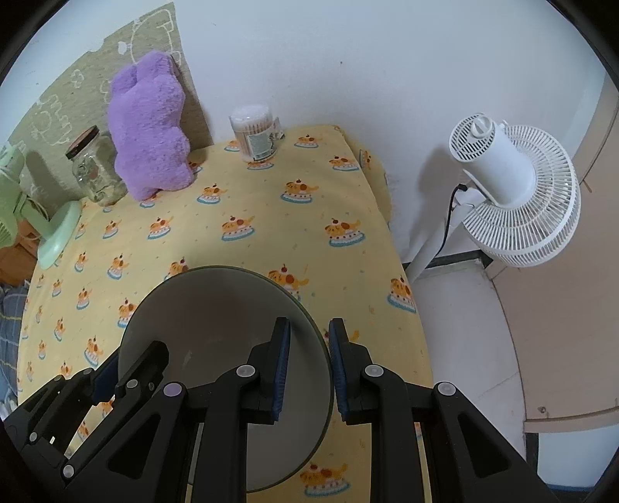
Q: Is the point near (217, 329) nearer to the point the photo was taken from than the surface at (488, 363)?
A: yes
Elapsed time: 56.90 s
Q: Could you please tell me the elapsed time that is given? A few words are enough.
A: 56.90 s
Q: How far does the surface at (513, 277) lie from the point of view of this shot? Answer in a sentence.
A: The estimated depth of the surface at (513, 277) from the camera is 77.2 cm.
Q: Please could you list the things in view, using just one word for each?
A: Fan, jar, plush, tablecloth, container, gripper, wall, floor
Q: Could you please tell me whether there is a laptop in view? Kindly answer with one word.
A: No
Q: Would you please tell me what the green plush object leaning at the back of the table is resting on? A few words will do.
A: It's purple, on a patterned tablecloth.
